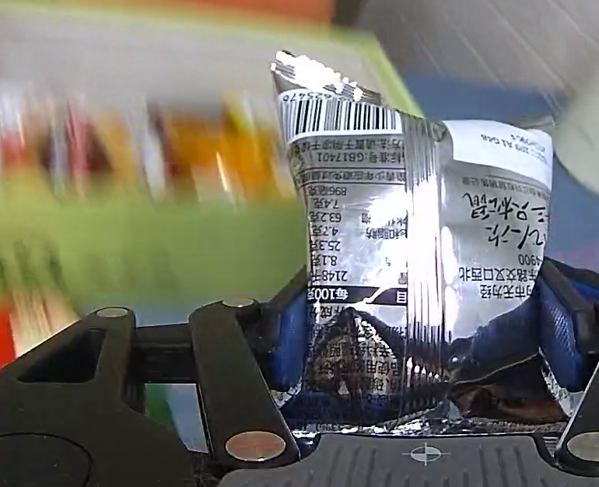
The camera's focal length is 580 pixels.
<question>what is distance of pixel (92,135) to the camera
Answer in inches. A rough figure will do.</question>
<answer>13 in or so.</answer>
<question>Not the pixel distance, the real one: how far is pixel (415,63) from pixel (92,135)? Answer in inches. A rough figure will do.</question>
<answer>Best guess: 32 in.</answer>
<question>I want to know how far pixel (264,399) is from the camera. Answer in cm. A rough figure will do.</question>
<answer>It's about 8 cm away.</answer>
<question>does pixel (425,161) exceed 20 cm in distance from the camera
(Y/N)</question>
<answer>N</answer>
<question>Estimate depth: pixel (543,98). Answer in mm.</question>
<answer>That's 639 mm.</answer>
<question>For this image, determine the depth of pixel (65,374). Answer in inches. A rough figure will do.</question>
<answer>I'd estimate 4 in.</answer>
